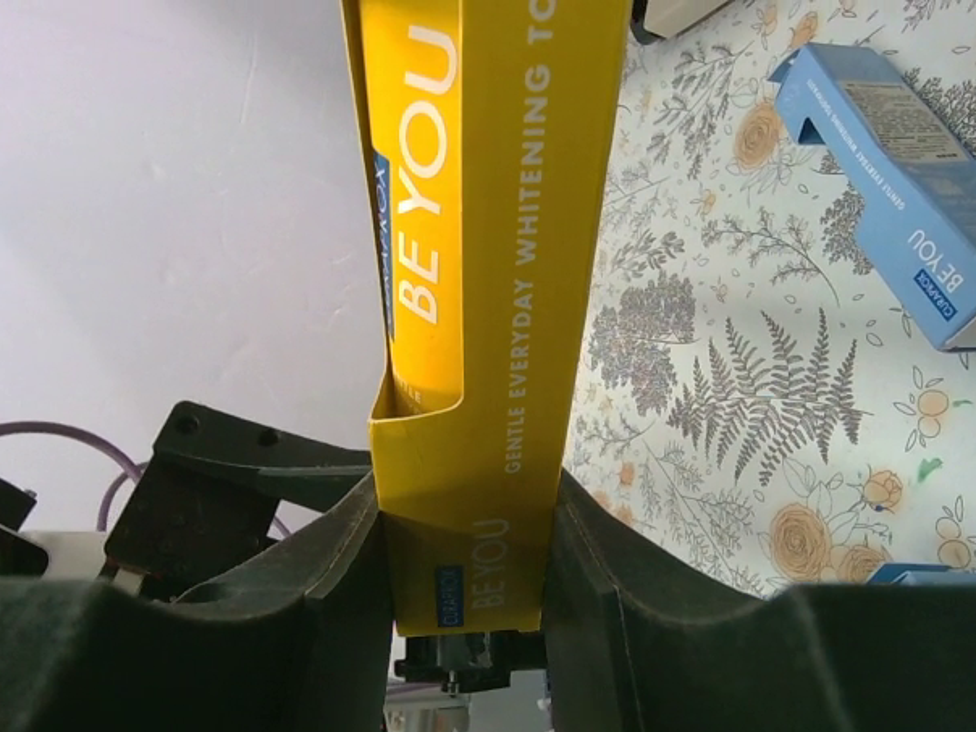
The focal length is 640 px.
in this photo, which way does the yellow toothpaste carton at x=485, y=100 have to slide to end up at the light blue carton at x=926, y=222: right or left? right
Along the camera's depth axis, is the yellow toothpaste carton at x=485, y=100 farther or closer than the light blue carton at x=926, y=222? closer
